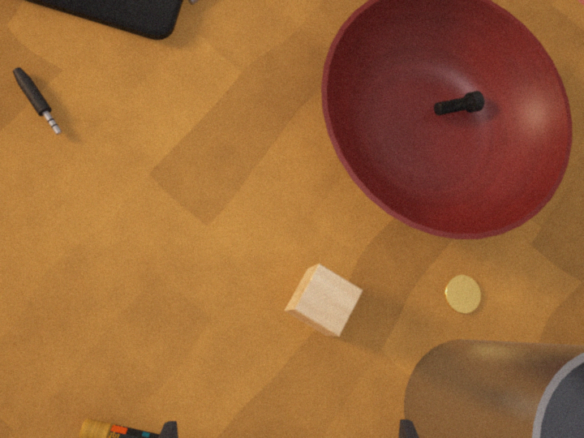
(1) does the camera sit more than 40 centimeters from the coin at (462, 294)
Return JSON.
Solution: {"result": false}
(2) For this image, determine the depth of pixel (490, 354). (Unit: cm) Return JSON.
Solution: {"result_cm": 23.2}
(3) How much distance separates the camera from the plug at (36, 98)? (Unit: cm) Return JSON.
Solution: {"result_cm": 26.3}
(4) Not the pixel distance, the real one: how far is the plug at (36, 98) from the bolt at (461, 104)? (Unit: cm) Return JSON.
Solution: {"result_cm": 23.8}
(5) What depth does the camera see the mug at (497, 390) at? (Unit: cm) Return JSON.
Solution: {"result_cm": 20.4}
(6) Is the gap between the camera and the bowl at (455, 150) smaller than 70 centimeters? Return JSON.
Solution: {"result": true}
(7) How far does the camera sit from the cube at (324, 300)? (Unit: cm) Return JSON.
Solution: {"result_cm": 25.3}
